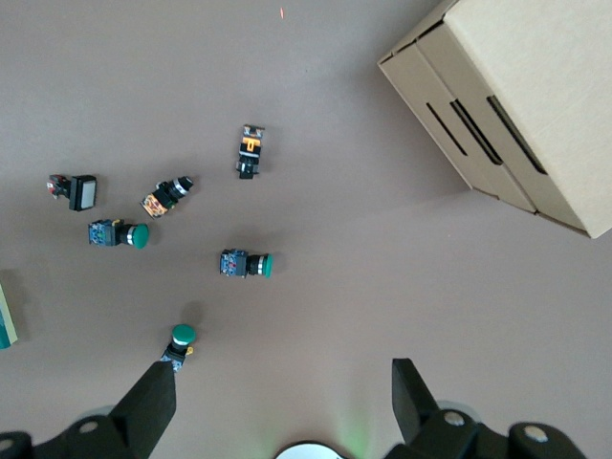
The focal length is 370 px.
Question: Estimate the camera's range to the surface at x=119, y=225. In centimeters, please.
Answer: 55.6 cm

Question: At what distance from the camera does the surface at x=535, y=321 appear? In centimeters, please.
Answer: 64.9 cm

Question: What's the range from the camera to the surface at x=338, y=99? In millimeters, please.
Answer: 530 mm

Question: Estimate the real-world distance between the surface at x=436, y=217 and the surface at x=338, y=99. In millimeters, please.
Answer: 237 mm

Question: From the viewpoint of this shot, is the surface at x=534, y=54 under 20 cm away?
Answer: no

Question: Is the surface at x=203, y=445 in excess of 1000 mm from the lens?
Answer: no

